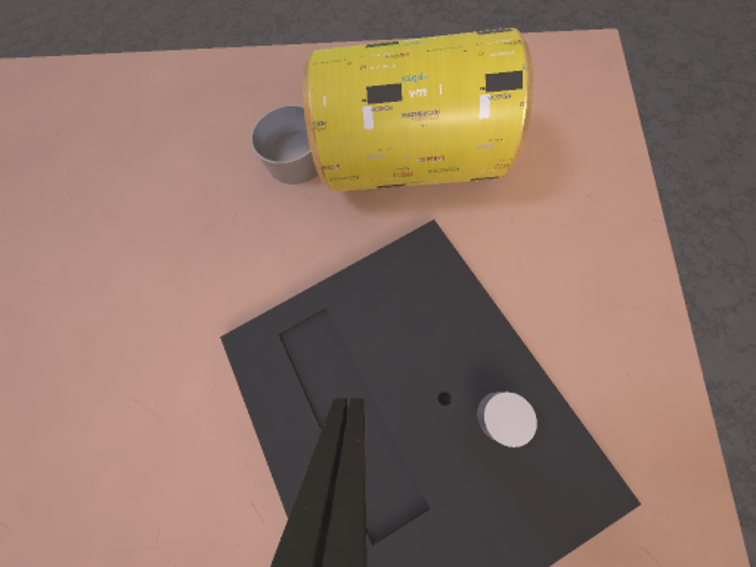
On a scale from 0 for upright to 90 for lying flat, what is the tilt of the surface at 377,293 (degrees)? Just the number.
90
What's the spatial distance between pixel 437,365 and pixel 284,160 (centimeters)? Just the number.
17
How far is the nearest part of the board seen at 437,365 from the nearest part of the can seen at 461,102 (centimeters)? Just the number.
2
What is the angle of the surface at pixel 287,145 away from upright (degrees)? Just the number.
90
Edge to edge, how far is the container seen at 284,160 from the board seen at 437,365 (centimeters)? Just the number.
7
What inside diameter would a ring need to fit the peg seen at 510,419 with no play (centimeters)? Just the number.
2
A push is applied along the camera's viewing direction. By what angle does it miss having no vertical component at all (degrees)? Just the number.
70
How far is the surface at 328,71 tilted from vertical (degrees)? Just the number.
84
